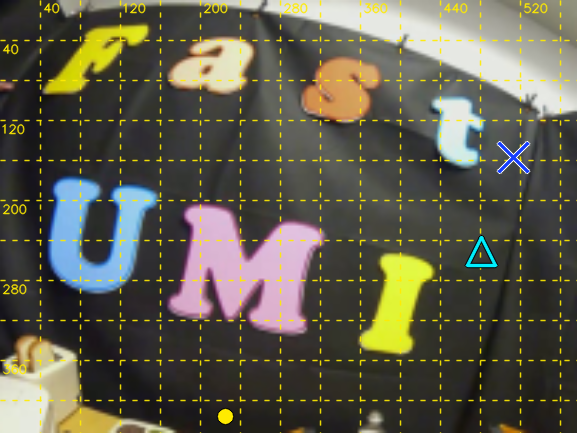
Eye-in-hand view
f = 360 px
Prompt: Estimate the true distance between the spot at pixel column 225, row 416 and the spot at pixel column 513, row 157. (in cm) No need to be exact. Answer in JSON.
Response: {"result_cm": 137}

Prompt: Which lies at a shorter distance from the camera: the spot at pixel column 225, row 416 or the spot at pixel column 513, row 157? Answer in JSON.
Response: {"result": "spot at pixel column 225, row 416"}

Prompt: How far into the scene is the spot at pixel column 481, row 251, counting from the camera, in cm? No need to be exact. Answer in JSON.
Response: {"result_cm": 97}

